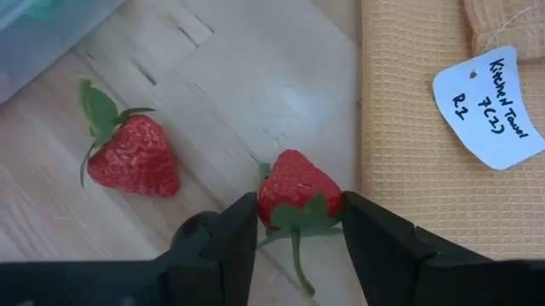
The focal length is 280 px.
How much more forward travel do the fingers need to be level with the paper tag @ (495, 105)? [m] 0.025 meters
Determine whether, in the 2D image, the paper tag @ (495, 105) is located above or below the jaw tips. above
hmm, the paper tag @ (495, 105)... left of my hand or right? right
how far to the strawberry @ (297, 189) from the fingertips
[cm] 1.4 centimeters
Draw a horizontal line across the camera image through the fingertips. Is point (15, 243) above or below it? below
